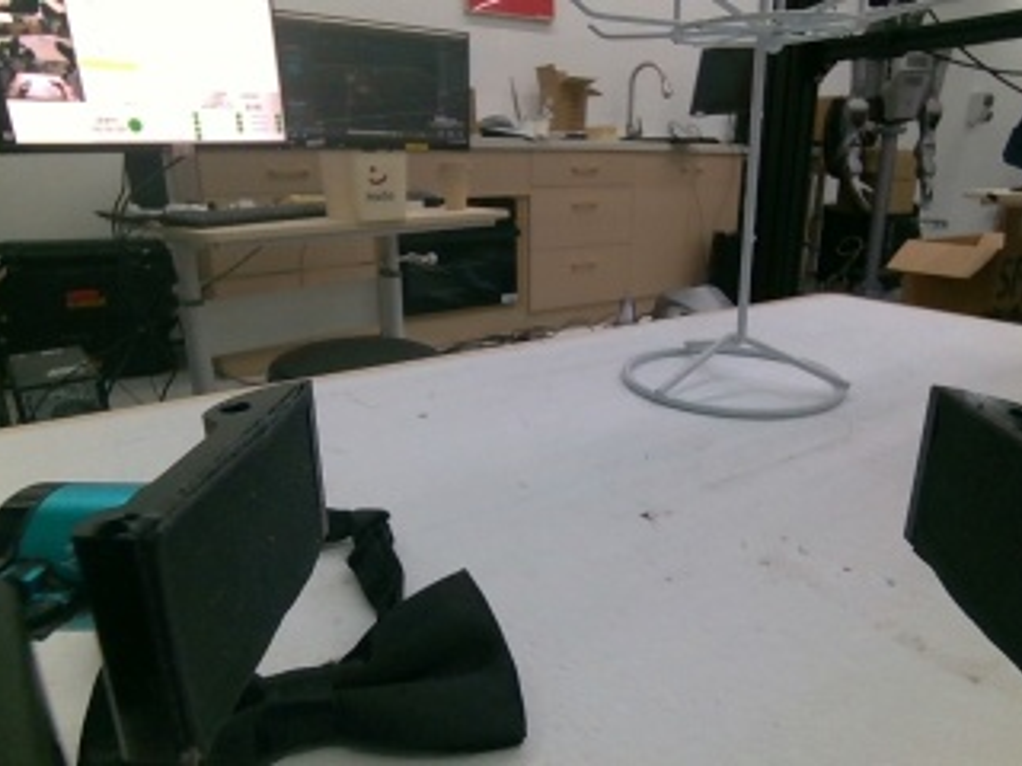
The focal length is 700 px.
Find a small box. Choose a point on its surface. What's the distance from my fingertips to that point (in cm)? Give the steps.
Where the fingertips would meet: at (605, 429), depth ≈ 11.4 cm
Small box: at (365, 183), depth ≈ 146.8 cm
Forward = object depth − fingertip depth = 146.8 − 11.4 = 135.4 cm
Right of the fingertips ≈ -39.4 cm
Down from the fingertips ≈ -43.1 cm
Straight-line distance = √(forward² + right² + down²) = √(135.4² + (-39.4)² + (-43.1)²) = 147.5 cm
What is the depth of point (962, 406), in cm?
8.6
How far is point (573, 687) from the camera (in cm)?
18.6
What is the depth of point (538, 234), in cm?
298.9
